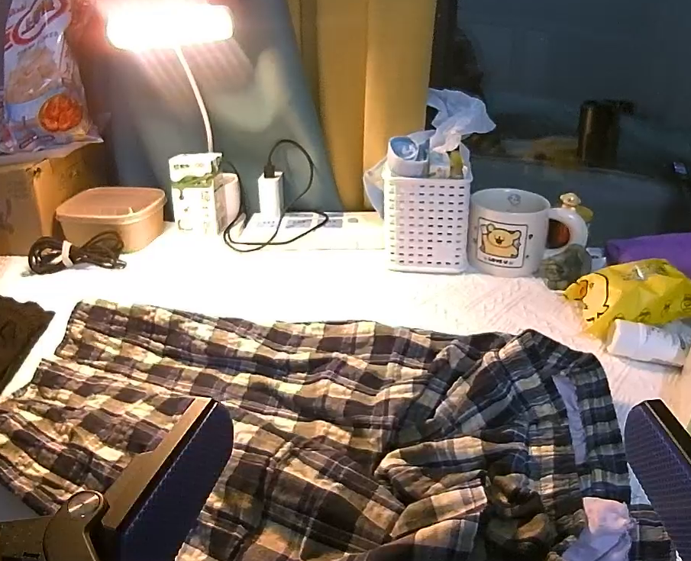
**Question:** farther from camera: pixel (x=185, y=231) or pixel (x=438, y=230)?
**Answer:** My answer is pixel (x=185, y=231).

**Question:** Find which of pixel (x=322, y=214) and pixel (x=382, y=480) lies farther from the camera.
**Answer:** Looks like pixel (x=322, y=214).

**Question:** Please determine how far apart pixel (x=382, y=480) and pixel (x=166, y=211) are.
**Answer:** Straight line: 59.1 centimeters.

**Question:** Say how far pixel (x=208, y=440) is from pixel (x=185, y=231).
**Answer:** That's roughly 57.1 centimeters.

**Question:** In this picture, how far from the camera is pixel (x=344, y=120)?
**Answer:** Pixel (x=344, y=120) sits about 58.1 centimeters away.

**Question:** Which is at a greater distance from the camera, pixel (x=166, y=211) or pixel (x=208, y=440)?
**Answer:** I'd go with pixel (x=166, y=211).

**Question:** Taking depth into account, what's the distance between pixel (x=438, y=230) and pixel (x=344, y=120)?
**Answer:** It comes to 19.2 centimeters.

